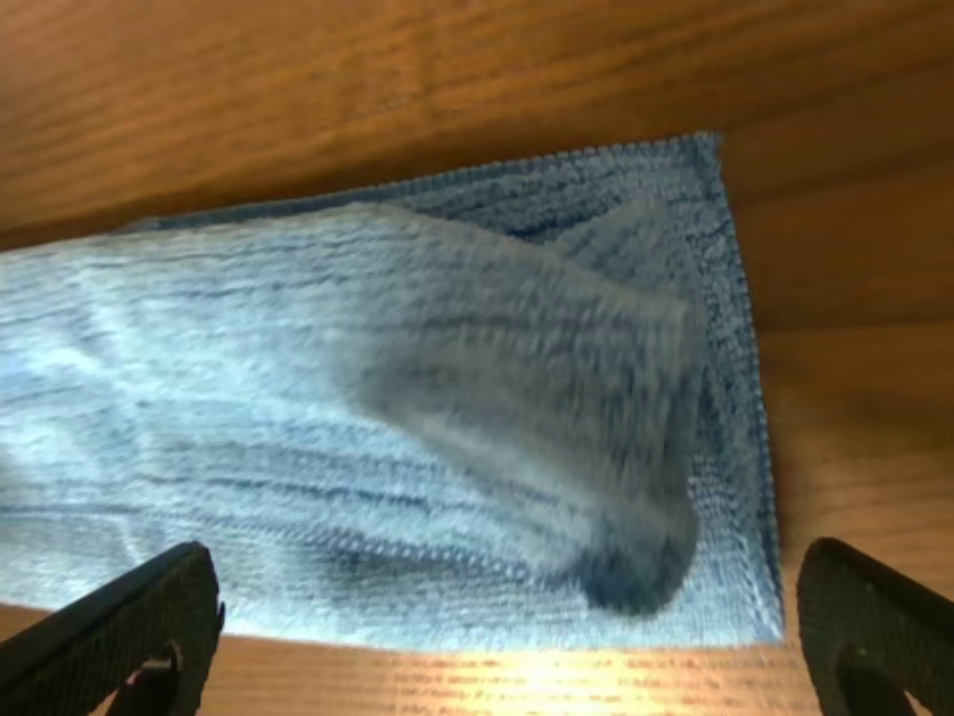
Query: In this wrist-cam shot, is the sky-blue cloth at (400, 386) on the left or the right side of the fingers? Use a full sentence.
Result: Relative to my fingers, the sky-blue cloth is on my left.
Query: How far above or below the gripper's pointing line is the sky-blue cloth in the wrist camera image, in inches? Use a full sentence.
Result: According to the wrist camera, the sky-blue cloth sits relative to the claw's center line at 0.4 inches up.
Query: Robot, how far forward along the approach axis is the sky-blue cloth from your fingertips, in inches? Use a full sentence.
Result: To be level with the sky-blue cloth, the gripper must still advance 1.8 inches.
